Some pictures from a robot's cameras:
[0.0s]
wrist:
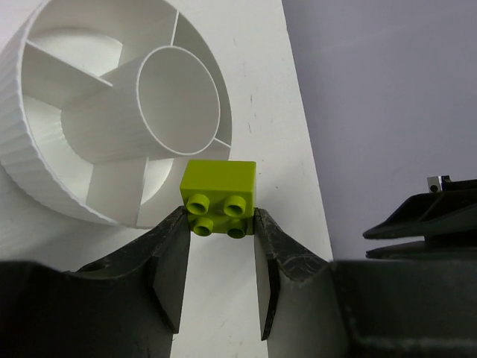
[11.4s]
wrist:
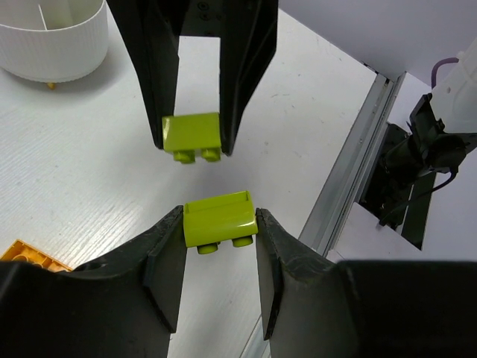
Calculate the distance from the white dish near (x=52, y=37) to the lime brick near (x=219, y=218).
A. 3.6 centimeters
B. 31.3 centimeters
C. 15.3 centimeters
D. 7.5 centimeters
B

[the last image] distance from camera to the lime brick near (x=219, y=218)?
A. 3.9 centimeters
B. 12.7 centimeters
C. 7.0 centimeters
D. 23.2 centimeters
B

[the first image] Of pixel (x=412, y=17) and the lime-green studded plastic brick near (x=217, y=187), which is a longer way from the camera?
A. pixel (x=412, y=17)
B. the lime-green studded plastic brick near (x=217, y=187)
A

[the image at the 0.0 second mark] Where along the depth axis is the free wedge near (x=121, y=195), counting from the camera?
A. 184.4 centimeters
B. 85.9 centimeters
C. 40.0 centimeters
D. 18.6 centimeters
D

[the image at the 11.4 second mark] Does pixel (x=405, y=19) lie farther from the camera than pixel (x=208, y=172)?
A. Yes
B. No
A

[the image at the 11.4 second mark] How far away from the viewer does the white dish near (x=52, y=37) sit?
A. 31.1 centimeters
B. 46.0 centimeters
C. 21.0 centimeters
A

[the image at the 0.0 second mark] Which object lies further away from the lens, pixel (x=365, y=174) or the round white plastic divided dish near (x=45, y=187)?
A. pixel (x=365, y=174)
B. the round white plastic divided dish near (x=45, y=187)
A

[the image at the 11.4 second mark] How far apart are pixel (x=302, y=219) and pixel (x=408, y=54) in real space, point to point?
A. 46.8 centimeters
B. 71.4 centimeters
A

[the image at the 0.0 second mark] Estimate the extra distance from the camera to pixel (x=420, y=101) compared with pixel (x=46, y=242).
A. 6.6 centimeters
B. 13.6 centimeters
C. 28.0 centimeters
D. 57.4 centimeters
C

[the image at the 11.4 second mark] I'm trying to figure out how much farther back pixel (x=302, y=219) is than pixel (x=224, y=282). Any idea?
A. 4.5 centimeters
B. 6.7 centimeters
B

